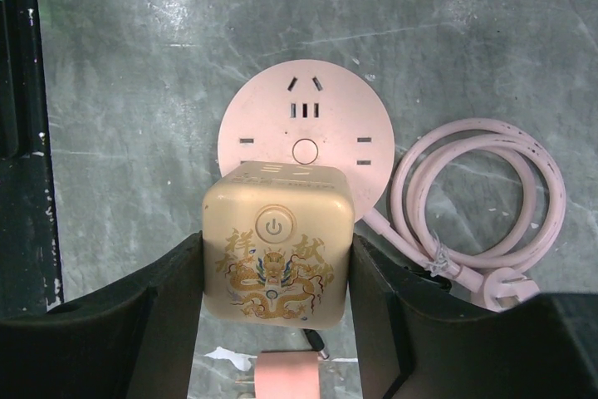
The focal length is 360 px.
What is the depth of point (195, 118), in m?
0.233
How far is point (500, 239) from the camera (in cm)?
23.6
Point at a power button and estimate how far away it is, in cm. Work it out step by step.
Location: (274, 222)
Edges: (274, 207), (274, 243)
Span in the image = 243 - 207 = 36 px
Real span ≈ 1.3 cm
Depth = focal length × real span / span in the image = 360 × 1.3 / 36 = 13.0 cm
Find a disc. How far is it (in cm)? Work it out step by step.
Location: (306, 115)
Edges: (230, 103), (393, 158)
Span in the image = √((393 - 230)² + (158 - 103)²) = 172 px
Real span ≈ 9.7 cm
Depth = focal length × real span / span in the image = 360 × 9.7 / 172 = 20.3 cm
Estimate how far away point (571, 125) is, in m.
0.223
